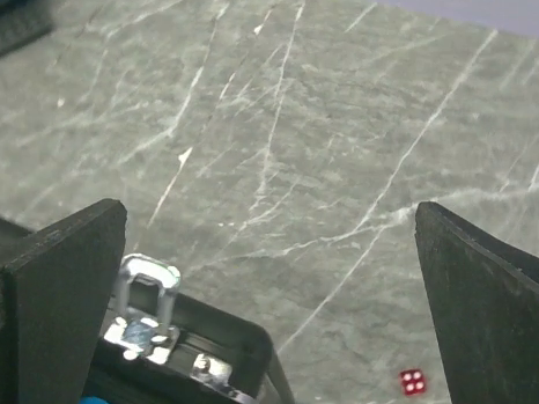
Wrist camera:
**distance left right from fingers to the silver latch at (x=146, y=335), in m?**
left by 0.050 meters

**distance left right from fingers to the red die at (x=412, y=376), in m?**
right by 0.108 meters

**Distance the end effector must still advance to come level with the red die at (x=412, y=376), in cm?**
3.9 centimeters

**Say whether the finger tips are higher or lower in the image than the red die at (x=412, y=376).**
higher

